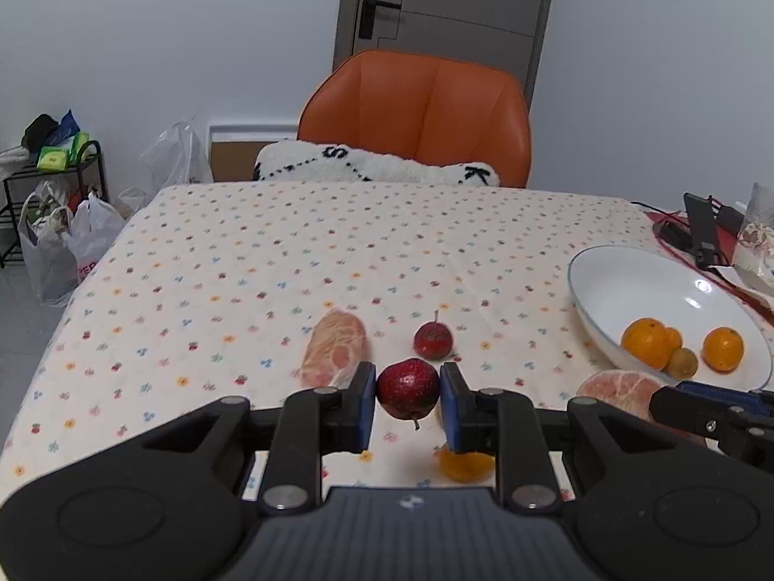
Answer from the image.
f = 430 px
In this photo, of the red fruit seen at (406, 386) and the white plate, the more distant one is the white plate.
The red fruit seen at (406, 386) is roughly 2.1 centimeters across.
